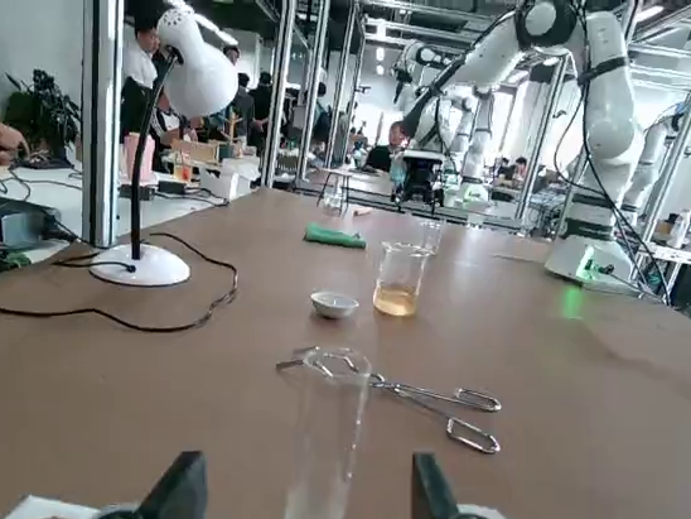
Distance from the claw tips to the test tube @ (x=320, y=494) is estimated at 24 mm.
